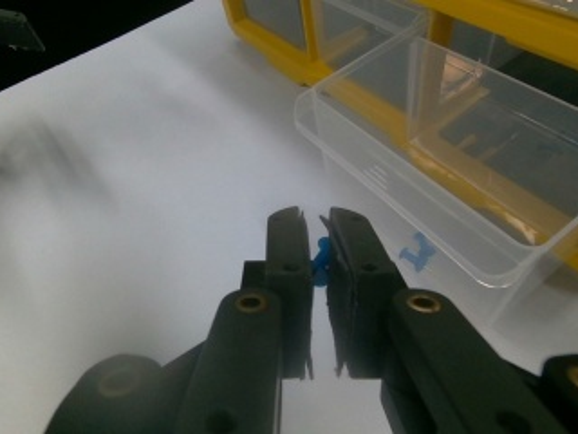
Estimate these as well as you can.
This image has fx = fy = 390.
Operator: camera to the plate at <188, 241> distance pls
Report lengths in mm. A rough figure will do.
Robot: Can't see any plate.
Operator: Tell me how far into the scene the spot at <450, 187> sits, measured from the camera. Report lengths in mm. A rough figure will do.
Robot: 250 mm.
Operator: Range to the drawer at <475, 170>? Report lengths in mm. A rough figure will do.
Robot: 228 mm.
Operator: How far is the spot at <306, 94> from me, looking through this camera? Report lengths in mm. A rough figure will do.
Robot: 178 mm.
